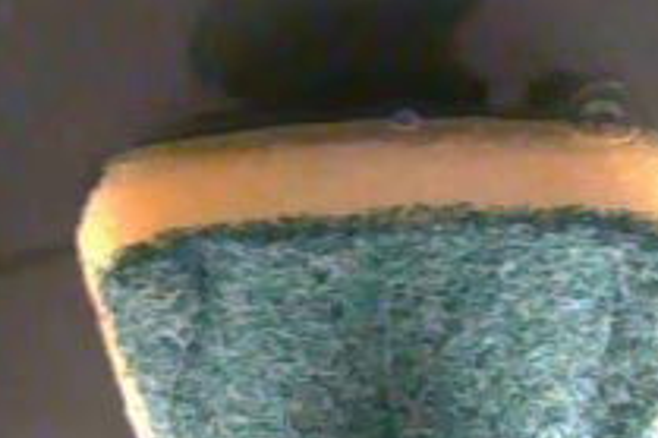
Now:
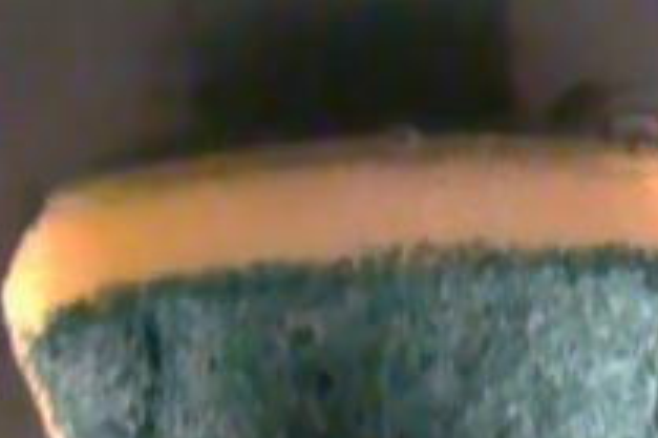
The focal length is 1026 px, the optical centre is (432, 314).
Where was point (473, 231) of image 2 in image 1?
[459, 196]
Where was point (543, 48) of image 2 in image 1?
[523, 43]
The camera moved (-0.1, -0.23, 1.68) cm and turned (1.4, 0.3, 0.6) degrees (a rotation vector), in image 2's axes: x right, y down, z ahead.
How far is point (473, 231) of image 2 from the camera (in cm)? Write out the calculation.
Same point in image 1: (459, 196)
Lens distortion: small
Corrected for the turn = (459, 196) rotated by (-1.4, -0.3, -0.6) degrees = (452, 221)
Parallax in x = 452 - 473 = -21 px
Pixels from centre = 452 - 432 = 20 px
Depth = (focal length × move right - pixels from centre × move ahead) / parallax = (1026 × (-0.1) - 20 × 1.68) / (-21) = (-102.6 - 33.6) / (-21) = -136.2 / (-21) = 6.5 cm
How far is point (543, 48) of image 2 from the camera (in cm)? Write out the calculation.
Same point in image 1: (523, 43)
Lens distortion: small
Corrected for the turn = (523, 43) rotated by (-1.4, -0.3, -0.6) degrees = (514, 69)
Parallax in x = 514 - 543 = -29 px
Pixels from centre = 514 - 432 = 82 px
Depth = (focal length × move right - pixels from centre × move ahead) / parallax = (1026 × (-0.1) - 82 × 1.68) / (-29) = (-102.6 - 137.76) / (-29) = -240.36 / (-29) = 8.3 cm
